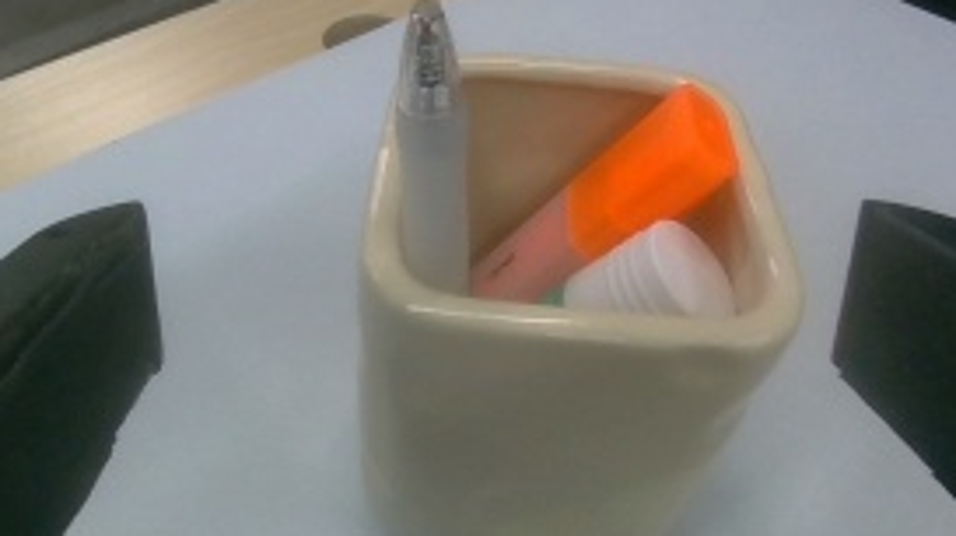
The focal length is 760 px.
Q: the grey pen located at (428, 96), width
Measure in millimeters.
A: About 11 millimeters
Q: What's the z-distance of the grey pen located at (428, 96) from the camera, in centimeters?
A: About 11.0 centimeters
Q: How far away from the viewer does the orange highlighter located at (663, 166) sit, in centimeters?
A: About 16.0 centimeters
